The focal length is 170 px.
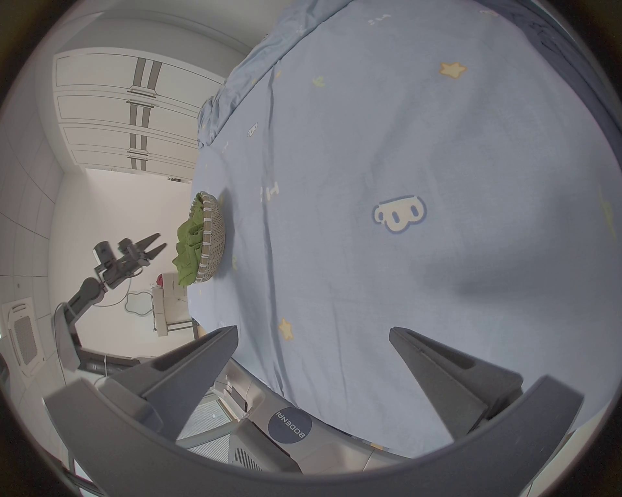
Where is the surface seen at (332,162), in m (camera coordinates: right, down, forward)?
(0.029, -0.115, 0.207)

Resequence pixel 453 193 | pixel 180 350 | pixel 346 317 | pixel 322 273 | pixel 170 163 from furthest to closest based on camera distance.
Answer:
1. pixel 170 163
2. pixel 322 273
3. pixel 346 317
4. pixel 453 193
5. pixel 180 350

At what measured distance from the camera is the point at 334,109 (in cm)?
20.5

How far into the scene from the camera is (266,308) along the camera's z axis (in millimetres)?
291

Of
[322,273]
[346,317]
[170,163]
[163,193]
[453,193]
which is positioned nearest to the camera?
[453,193]

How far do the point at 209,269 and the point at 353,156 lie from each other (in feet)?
1.339

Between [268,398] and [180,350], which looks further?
[268,398]

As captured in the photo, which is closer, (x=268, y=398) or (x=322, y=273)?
(x=322, y=273)

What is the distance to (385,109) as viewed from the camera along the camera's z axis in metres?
0.155

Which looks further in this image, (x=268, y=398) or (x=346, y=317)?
(x=268, y=398)

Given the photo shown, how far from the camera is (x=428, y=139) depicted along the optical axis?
0.418 ft

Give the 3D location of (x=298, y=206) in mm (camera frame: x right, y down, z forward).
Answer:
(-18, -65, 247)

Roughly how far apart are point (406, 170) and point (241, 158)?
0.417 metres

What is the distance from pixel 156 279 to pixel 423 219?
11.141 ft

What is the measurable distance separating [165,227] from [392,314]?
320.3 cm

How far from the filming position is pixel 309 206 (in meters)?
0.232

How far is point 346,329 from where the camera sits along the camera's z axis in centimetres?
18.4

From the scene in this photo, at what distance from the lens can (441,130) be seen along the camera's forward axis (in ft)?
0.384

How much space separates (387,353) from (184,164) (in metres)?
2.339

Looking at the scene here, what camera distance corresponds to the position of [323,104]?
220 millimetres

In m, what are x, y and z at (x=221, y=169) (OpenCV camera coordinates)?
(-0.311, -0.280, 0.509)

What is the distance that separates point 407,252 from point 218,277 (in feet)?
1.631

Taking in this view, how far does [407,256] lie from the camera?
0.477 feet
